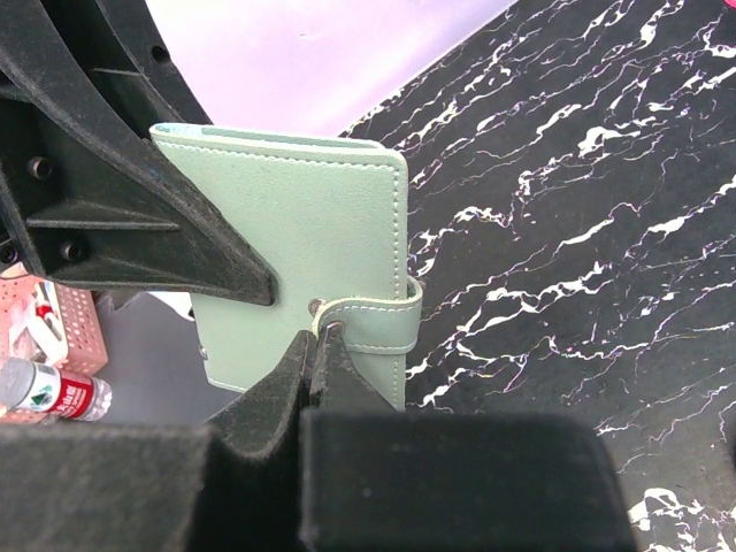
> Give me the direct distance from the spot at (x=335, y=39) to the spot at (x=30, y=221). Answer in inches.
24.1 in
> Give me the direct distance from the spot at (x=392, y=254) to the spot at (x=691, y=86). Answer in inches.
20.3 in
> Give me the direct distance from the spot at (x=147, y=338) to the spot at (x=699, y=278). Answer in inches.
27.8 in
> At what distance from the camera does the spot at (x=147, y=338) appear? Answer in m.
0.754 m
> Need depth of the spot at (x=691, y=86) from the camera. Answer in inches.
19.9 in
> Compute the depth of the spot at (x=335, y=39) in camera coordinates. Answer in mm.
675 mm
